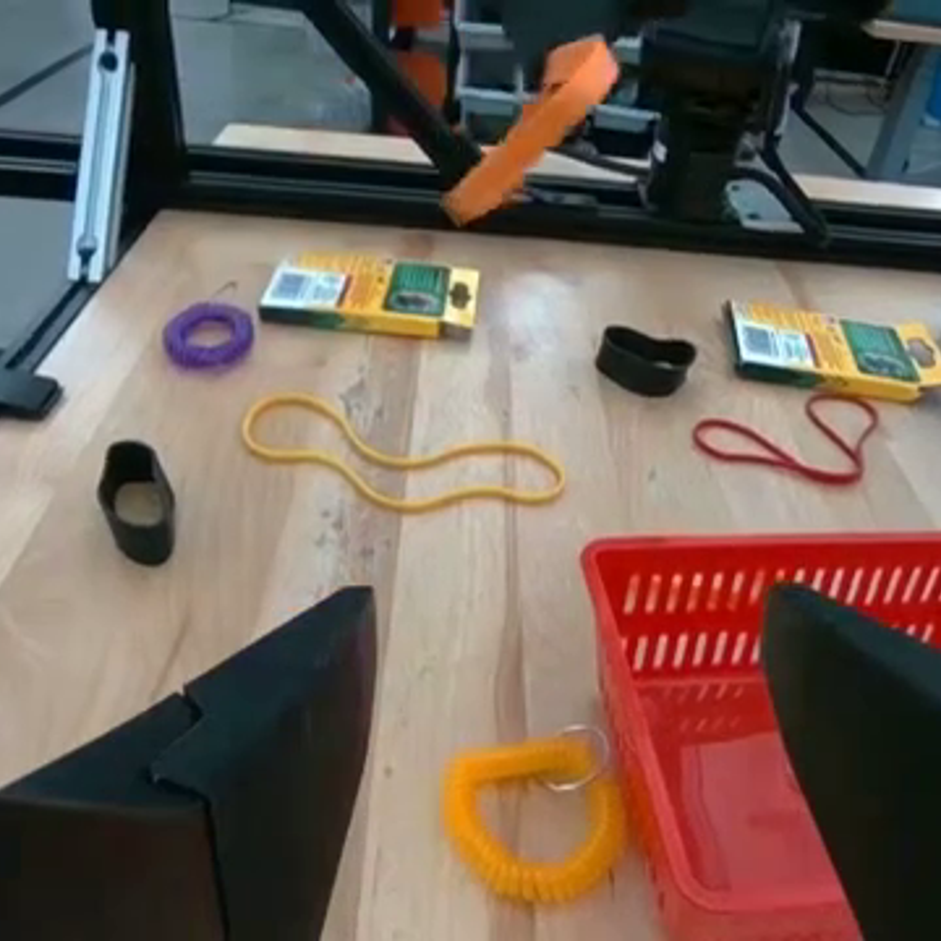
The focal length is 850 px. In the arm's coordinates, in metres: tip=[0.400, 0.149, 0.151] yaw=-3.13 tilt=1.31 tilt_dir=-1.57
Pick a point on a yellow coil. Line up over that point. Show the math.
Yellow coil: at (531, 808)
Going straight down, the gripper lands: below the picture
Gap right in the picture ≈ 0.009 m
Gap up in the picture ≈ 0.069 m
Picture right, in the arm's axes = (cos(yaw), sin(yaw)) = (cos(-3.13), sin(-3.13)) = (-1.000, -0.012)
Picture up, in the arm's axes = (-sin(yaw), cos(yaw)) = (0.012, -1.000)
Move = gap right × picture right + gap up × picture up = 0.009 × (-1.000, -0.012) + 0.069 × (0.012, -1.000) = (-0.008, -0.069) m
Goal = tip + move = (0.400, 0.149) + (-0.008, -0.069) = (0.392, 0.080) m
Length of the move = √((-0.008)² + (-0.069)²) = 0.069 m
Lined up before the move (within 0.02 m)? 0.069 ≥ 0.02, so no
